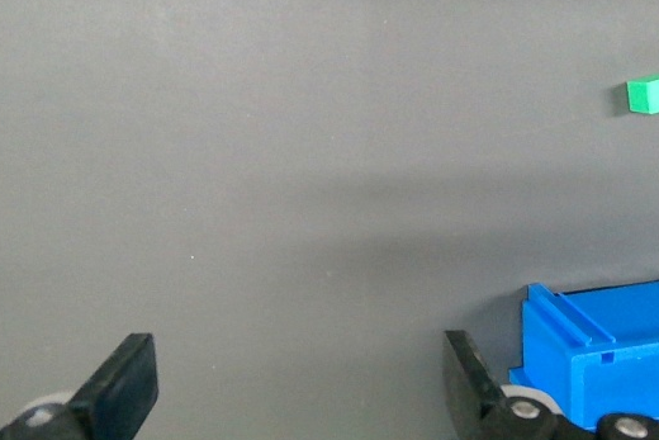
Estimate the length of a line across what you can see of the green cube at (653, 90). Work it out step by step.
True size ≈ 4.1 cm
Opposite edges: (652, 75), (656, 111)
Size in the image = √((656 − 652)² + (111 − 75)²) = 36 px
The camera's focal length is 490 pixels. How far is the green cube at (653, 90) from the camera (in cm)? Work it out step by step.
Distance from the camera = focal length × true size / size in the image = 490 × 4.1 / 36 = 55.8 cm
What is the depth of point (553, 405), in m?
0.528
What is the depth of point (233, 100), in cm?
53.6
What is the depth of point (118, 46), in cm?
51.5
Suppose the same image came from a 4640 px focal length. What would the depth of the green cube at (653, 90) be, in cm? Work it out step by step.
Distance from the camera = focal length × true size / size in the image = 4640 × 4.1 / 36 = 528.4 cm
